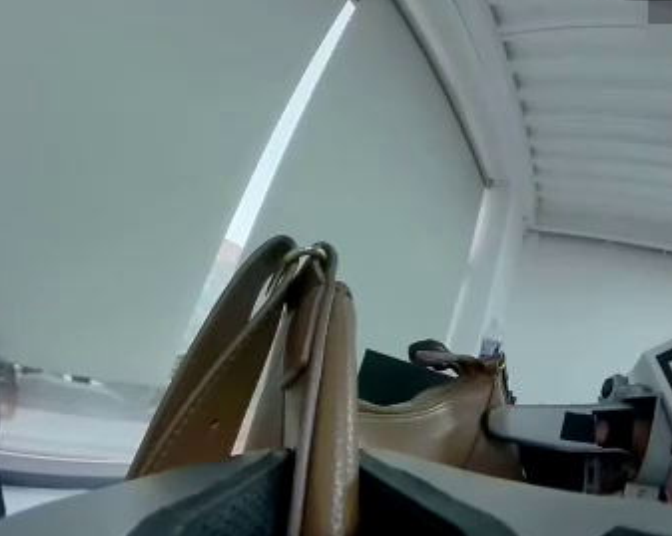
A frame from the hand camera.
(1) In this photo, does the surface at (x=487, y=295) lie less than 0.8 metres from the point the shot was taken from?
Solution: No.
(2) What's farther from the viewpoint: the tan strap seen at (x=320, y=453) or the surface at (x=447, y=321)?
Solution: The surface at (x=447, y=321).
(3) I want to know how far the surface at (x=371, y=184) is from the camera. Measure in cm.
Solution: 121.0 centimetres.
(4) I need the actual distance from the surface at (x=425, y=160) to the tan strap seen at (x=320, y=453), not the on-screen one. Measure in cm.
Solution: 164.5 centimetres.
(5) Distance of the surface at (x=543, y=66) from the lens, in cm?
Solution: 152.4 centimetres.
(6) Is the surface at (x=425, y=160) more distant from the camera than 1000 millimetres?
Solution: Yes.
